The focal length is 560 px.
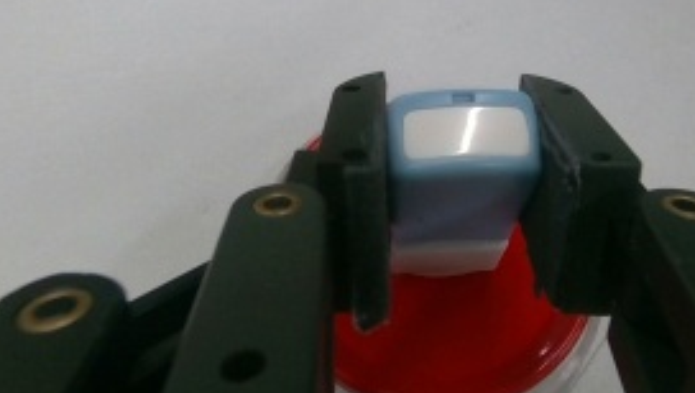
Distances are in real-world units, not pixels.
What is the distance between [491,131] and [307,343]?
0.168 feet

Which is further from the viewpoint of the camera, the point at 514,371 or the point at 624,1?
the point at 624,1

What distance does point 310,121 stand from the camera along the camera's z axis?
6.02 inches

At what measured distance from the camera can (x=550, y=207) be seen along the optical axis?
8.7cm

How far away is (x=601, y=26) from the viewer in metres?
0.171

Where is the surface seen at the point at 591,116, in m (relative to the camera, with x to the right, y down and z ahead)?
(0.041, -0.014, 0.089)

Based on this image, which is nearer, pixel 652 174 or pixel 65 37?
pixel 652 174

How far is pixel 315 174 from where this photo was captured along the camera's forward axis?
83 mm

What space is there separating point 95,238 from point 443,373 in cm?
8.6

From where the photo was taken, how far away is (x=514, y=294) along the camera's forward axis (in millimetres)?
116

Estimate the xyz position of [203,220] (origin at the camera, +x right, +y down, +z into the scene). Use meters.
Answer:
(-0.034, 0.006, 0.139)

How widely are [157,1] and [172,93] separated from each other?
3.7 cm

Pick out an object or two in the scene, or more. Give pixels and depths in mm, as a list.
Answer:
- small blue-and-white stamp (461,169): 89 mm

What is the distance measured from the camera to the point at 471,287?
116 mm

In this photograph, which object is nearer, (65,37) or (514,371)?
(514,371)

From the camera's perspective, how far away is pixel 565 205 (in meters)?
0.080

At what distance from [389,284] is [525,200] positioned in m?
0.029

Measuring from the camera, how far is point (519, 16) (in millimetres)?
173
